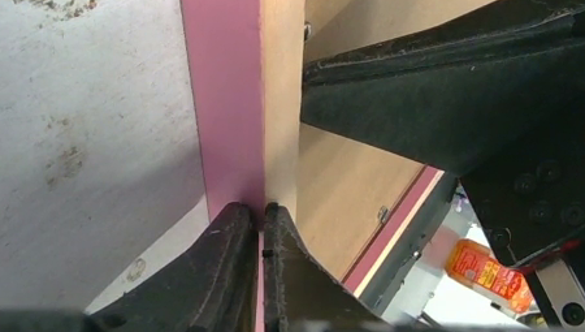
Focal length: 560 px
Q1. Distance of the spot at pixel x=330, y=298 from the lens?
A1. About 0.084 meters.

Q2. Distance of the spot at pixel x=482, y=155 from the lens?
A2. About 0.179 meters.

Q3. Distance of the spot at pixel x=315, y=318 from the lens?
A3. About 0.077 meters.

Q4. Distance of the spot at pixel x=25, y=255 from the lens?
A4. About 0.106 meters.

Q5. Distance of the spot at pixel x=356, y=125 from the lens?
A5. About 0.154 meters.

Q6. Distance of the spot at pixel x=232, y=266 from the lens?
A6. About 0.100 meters.

